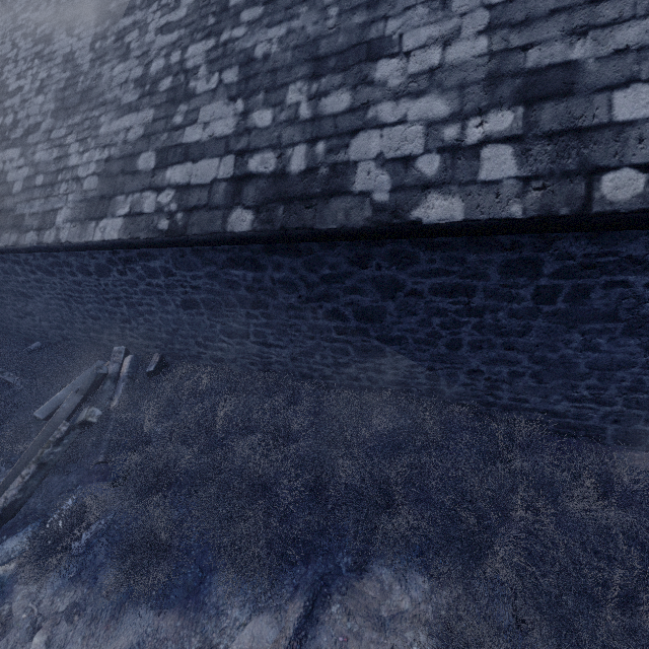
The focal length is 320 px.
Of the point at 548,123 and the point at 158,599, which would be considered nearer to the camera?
the point at 548,123

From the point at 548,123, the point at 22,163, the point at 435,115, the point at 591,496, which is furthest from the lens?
the point at 22,163

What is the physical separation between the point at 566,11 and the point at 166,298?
214 inches

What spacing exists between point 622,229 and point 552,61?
142 cm

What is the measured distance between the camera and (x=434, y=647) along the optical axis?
2.64m

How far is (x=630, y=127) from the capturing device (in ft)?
7.36

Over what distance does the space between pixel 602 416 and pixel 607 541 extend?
1.29 metres

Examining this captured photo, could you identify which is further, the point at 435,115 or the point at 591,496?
the point at 591,496

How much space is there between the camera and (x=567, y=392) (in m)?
3.50

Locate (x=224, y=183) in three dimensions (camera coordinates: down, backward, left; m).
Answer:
(-1.61, -3.68, 1.13)

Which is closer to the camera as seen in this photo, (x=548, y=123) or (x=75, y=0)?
(x=548, y=123)

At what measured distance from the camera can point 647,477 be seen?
3191 mm

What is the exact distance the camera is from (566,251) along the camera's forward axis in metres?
2.63

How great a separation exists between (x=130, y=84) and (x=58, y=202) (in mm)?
2081

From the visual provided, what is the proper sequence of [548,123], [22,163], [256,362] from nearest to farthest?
[548,123] < [256,362] < [22,163]

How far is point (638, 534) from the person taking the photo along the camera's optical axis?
9.34ft

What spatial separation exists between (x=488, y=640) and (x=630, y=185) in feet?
11.3

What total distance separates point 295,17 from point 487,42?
2169mm

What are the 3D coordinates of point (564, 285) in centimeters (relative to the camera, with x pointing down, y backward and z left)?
(-34, -281, -207)

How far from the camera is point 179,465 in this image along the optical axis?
426 cm

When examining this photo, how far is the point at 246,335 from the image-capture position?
4.93 metres

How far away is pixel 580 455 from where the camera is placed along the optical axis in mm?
3732

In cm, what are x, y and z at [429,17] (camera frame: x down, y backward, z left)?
(-278, -295, -95)
